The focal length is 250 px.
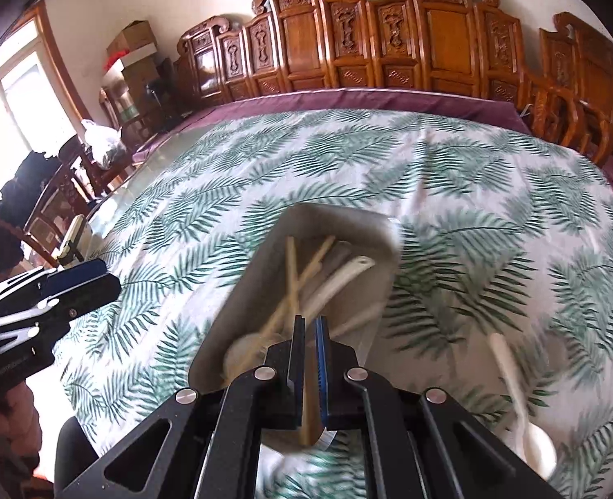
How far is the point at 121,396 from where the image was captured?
20.8 centimetres

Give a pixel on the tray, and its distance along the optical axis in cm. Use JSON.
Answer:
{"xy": [376, 228], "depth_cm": 23.0}

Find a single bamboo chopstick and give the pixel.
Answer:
(309,415)

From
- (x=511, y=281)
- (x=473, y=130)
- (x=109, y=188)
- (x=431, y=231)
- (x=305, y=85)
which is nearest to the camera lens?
(x=511, y=281)

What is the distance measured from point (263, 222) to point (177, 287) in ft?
0.475

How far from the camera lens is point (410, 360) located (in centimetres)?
18.3

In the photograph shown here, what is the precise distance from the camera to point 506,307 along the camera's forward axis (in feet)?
0.597

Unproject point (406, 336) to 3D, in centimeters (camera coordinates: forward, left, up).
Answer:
(19.7, -8.7, -7.4)

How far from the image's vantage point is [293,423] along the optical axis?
2.49 inches

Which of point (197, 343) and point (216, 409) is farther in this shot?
point (197, 343)

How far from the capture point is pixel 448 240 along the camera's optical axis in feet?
0.804

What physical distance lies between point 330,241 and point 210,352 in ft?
0.537

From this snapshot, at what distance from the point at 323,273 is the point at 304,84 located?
1216mm

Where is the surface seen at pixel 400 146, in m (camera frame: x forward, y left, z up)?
(0.381, -0.157, 0.176)

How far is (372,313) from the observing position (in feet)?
0.714

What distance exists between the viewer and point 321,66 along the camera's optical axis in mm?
995

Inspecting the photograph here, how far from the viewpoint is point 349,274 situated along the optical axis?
23.3 centimetres

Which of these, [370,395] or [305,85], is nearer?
[370,395]

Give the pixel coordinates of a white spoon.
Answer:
[515,395]

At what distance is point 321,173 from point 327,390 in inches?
13.51
